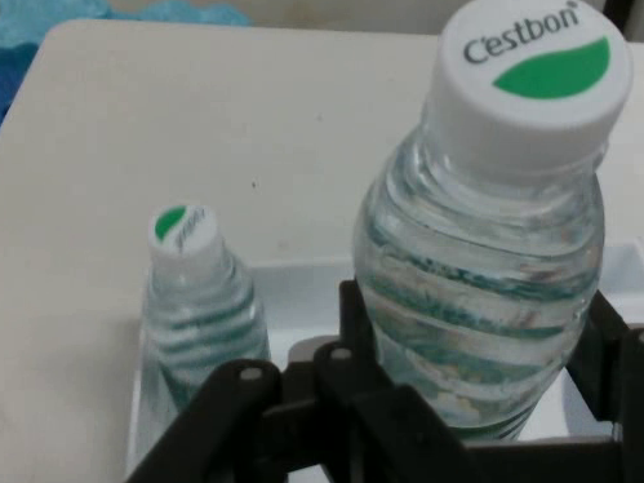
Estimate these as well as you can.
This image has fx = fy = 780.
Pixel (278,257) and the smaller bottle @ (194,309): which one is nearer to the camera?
the smaller bottle @ (194,309)
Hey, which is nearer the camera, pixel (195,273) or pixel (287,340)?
pixel (195,273)
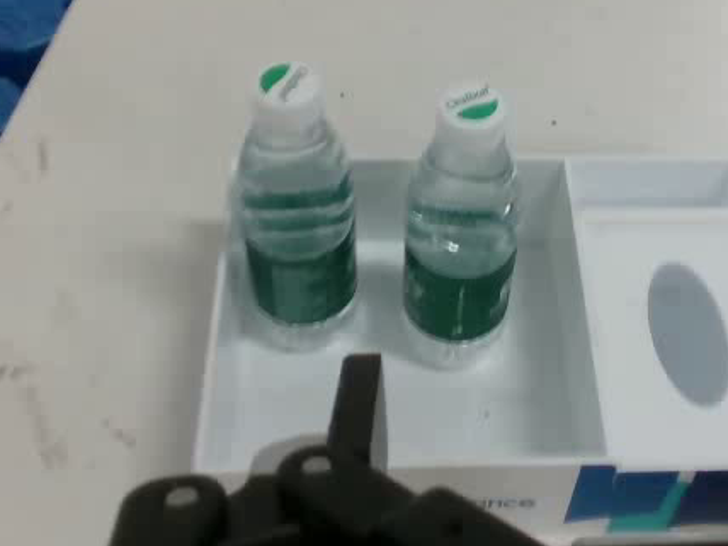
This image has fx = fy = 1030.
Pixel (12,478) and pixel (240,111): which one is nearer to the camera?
pixel (12,478)
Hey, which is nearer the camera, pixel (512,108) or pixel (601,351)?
pixel (601,351)
